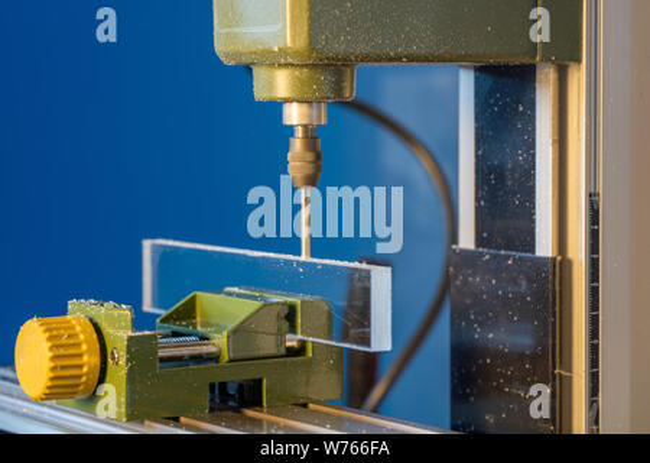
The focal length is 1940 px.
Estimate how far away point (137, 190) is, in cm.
77.7
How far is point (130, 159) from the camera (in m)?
0.77
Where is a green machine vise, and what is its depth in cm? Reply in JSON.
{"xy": [184, 355], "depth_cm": 57.0}
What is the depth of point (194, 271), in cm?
63.4
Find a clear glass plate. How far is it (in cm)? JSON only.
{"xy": [273, 274], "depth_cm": 59.7}
